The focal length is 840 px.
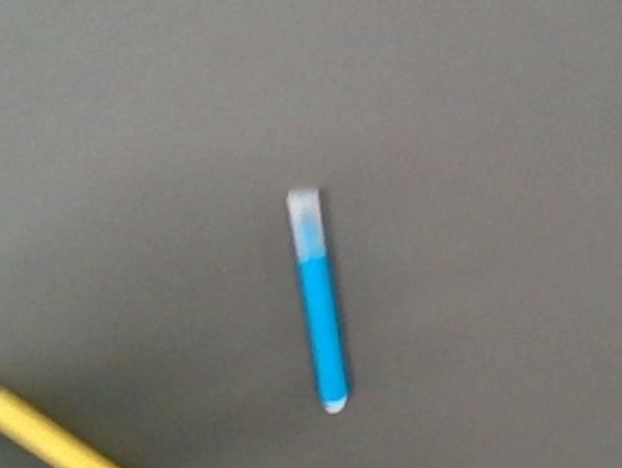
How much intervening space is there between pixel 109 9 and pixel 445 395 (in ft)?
0.89

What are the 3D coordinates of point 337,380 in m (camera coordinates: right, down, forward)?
(0.015, 0.083, 0.475)

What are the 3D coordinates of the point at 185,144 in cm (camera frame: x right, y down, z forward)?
(-6.0, -4.3, 42.9)

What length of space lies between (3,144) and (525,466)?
0.35 metres

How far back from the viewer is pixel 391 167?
0.43 metres

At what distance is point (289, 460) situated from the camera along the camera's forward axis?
50.9 cm

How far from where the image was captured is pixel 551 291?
45.3cm

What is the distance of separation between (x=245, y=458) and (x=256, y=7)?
0.862ft

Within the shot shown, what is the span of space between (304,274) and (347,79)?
0.342 feet

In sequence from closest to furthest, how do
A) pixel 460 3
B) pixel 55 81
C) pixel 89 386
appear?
pixel 460 3 < pixel 55 81 < pixel 89 386

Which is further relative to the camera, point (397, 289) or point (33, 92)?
point (397, 289)

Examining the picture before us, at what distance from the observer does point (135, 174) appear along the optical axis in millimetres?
437

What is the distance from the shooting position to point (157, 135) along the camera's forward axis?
0.43 meters

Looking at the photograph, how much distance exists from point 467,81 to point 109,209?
0.19m

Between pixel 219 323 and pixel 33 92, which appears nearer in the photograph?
pixel 33 92

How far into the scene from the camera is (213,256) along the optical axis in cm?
45.4

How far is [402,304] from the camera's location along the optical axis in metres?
0.46

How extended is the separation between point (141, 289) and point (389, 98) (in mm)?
167

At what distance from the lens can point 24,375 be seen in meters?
0.49

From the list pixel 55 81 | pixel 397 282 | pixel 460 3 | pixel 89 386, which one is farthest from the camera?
pixel 89 386

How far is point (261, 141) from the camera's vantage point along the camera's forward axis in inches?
16.79

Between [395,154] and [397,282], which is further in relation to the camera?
[397,282]

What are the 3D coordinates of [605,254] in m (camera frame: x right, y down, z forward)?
(0.161, 0.011, 0.443)
